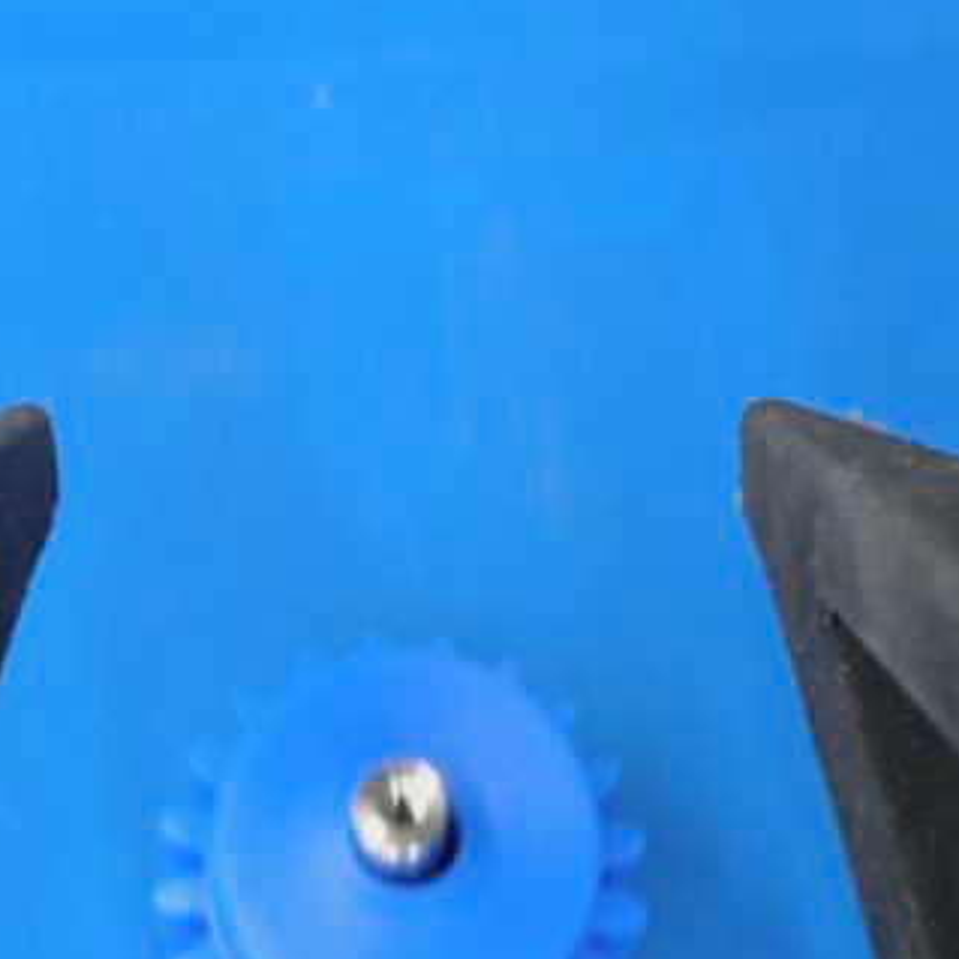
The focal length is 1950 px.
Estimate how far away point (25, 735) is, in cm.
28.9
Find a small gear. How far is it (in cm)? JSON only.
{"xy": [407, 846], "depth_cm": 23.4}
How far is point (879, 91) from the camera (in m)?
0.362
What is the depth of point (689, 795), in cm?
29.0
